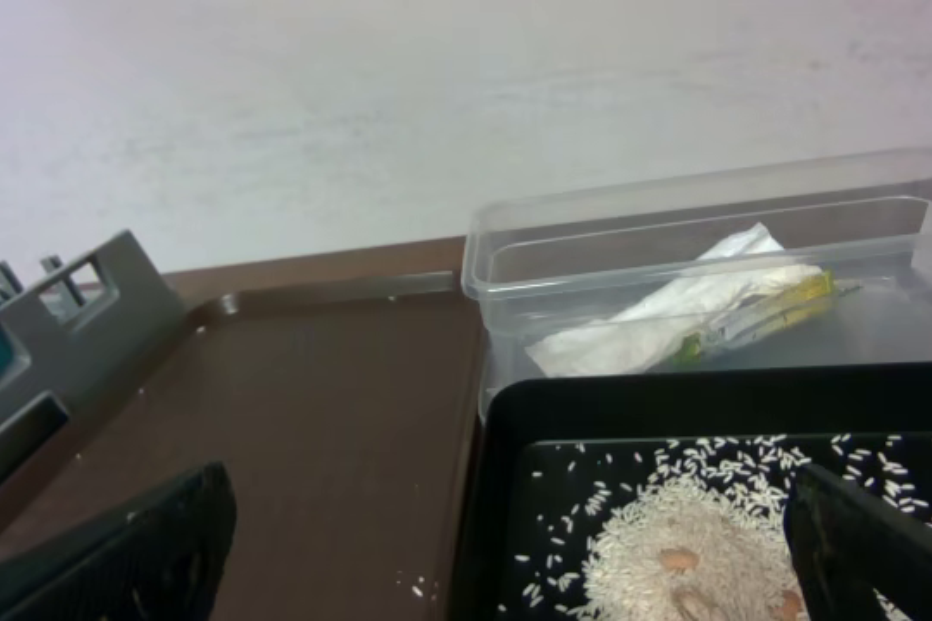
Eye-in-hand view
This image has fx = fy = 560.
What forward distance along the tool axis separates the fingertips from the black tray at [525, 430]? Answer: 20 centimeters
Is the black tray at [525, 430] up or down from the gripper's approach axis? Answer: down
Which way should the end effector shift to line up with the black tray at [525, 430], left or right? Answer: right
